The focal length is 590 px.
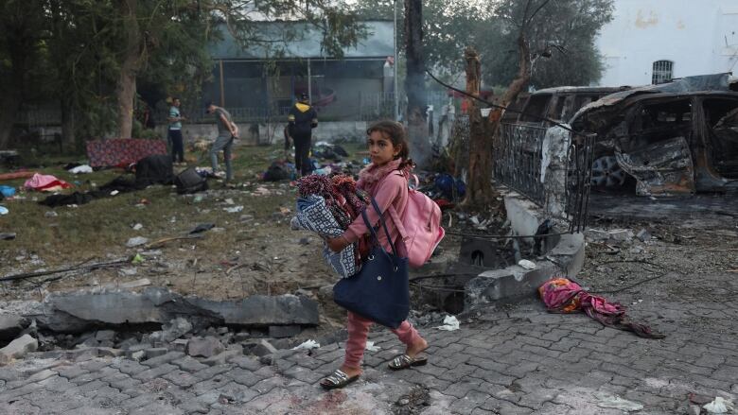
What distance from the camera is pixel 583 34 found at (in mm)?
25844

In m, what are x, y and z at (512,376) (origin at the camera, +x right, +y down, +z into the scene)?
(0.77, 0.91, 3.14)

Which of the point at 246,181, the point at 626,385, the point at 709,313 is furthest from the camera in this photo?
the point at 246,181

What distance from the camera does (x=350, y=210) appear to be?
2879 millimetres

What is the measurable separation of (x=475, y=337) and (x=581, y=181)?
2.38 metres

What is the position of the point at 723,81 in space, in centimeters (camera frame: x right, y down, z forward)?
(509, -181, 841)

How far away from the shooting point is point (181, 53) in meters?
18.4

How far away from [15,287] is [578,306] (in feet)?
15.2

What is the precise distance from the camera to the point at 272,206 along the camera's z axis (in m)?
8.78

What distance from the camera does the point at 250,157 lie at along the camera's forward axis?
16188 mm

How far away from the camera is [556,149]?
5.89 metres

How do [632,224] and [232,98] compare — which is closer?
[632,224]

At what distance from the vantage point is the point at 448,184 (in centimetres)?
834

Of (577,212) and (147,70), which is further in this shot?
(147,70)

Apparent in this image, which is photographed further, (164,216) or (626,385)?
(164,216)

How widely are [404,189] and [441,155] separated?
8347mm

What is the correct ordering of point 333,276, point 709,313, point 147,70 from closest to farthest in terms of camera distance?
point 709,313 → point 333,276 → point 147,70

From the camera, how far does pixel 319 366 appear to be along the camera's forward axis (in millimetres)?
3369

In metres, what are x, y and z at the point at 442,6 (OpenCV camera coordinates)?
(4.56, -12.54, 36.44)

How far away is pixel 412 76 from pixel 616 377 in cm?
863

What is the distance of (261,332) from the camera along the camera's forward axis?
444 cm

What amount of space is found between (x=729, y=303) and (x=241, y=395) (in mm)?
3470

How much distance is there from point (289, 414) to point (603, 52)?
28417 millimetres
